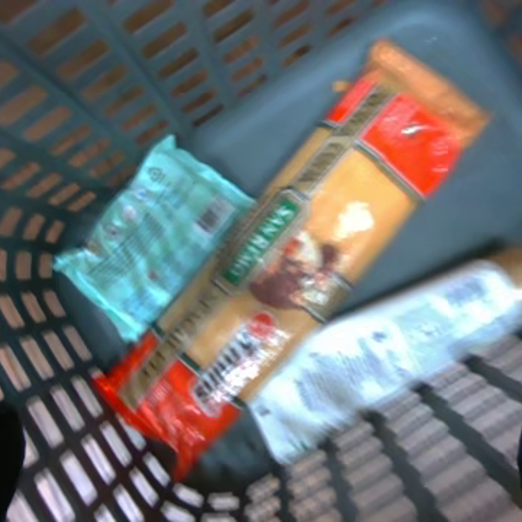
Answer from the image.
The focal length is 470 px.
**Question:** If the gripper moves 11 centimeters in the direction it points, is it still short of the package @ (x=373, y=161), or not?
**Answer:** Yep

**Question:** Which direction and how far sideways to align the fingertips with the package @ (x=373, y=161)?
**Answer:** Right 72 millimeters

